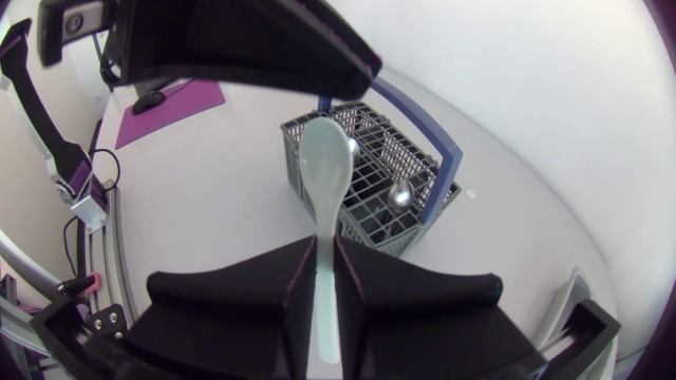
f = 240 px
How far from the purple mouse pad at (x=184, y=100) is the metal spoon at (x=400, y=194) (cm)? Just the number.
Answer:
65.9
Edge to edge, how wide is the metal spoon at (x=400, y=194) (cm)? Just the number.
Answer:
3.3
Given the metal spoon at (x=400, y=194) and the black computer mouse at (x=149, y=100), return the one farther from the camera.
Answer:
black computer mouse
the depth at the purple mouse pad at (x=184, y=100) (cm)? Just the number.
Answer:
59.2
